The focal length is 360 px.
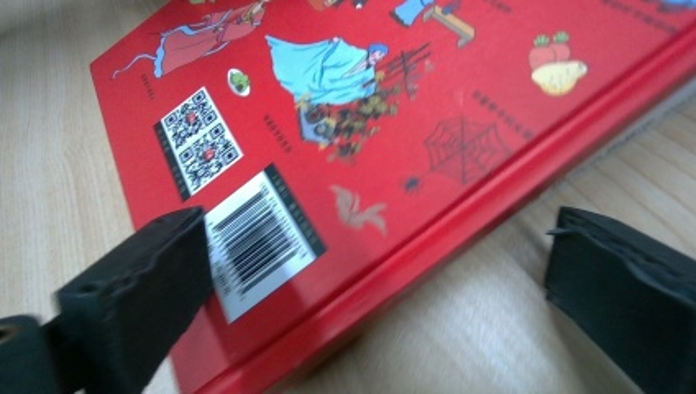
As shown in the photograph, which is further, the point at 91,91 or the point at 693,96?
the point at 91,91

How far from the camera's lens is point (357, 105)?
9.3cm

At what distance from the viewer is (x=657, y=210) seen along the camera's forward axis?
3.97 inches

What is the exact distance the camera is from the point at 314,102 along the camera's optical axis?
0.10 m

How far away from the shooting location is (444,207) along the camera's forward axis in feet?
0.25

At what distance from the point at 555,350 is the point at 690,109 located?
9.2cm

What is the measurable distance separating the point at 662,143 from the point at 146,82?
0.592 feet

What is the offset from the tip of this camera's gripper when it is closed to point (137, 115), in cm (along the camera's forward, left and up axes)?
(1.7, 8.5, 3.6)

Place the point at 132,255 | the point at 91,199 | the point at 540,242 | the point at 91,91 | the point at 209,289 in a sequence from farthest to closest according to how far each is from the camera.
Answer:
the point at 91,91 > the point at 91,199 > the point at 540,242 > the point at 209,289 > the point at 132,255

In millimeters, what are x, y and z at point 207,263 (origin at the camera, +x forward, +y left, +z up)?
(82, 32, -15)

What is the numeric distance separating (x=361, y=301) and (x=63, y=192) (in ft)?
0.47

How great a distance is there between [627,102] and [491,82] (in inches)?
1.11

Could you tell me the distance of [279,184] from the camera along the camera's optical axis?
9.0cm

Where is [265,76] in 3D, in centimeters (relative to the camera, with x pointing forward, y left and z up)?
(11.0, 2.5, 3.7)

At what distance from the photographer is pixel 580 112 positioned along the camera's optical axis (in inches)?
3.01

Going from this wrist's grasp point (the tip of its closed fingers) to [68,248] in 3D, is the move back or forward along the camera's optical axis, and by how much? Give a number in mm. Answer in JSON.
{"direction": "forward", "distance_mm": 19}

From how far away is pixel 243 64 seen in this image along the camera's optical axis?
11.8cm

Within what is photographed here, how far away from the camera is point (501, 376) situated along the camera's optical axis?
0.09 metres

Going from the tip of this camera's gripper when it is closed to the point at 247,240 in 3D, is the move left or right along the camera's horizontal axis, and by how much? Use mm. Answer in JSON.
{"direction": "left", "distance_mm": 33}

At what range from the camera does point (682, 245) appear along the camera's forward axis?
9.5 cm

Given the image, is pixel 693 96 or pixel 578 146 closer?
pixel 578 146

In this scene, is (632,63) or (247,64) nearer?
(632,63)

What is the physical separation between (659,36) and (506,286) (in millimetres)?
68

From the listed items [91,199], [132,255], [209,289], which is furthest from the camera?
[91,199]

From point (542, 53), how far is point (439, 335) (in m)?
0.07

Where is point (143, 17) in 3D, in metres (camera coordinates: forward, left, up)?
(0.202, 0.116, 0.103)

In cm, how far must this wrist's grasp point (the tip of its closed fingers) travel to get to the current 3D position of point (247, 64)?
6.6
